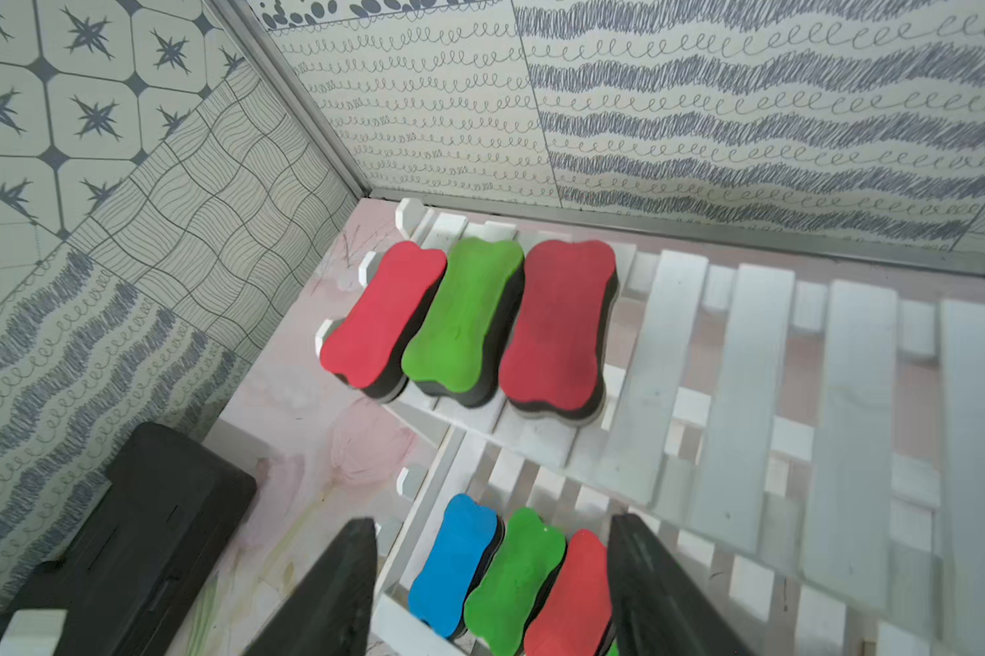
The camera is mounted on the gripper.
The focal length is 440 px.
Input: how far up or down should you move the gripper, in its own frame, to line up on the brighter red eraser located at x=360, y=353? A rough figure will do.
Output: 2 cm down
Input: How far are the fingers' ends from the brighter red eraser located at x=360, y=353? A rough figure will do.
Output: 12 cm
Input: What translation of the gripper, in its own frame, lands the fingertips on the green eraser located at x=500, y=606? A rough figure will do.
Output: 1 cm right, 18 cm down, 9 cm forward
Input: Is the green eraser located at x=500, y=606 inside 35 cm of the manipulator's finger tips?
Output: Yep
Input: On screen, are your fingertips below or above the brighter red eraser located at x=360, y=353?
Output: Below
